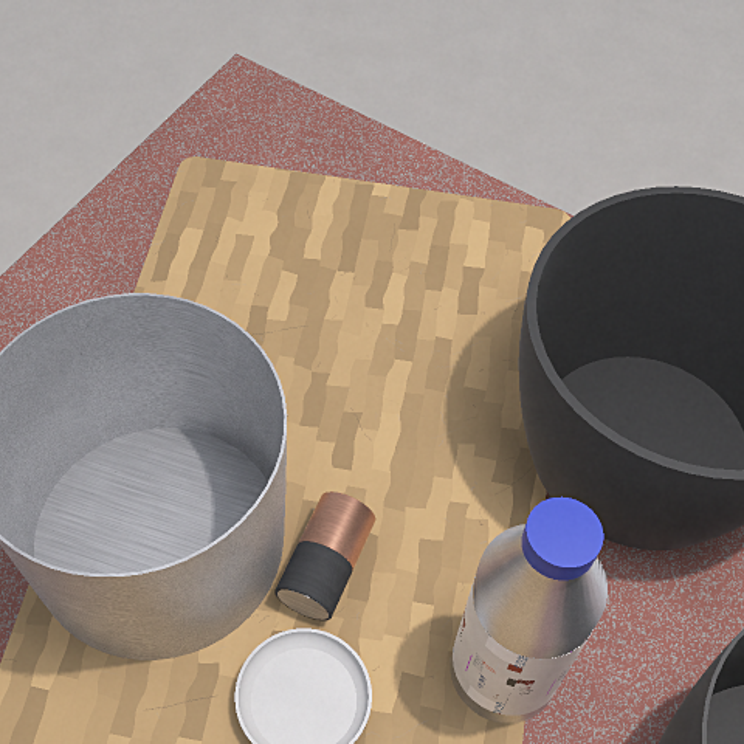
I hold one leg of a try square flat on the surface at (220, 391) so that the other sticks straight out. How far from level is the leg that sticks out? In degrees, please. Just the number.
2
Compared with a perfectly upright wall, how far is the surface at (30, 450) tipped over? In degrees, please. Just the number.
2
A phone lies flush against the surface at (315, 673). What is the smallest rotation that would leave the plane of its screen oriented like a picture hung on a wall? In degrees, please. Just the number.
90
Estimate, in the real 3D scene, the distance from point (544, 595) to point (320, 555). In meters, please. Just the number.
0.159
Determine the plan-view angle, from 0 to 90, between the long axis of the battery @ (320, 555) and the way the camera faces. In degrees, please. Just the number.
19
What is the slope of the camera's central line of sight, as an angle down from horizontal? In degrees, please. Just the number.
57
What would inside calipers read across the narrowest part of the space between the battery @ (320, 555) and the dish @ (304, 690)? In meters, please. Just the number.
0.007
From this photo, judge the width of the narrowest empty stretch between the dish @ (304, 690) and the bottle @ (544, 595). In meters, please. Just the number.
0.043
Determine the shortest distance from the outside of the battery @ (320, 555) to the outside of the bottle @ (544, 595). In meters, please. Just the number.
0.063
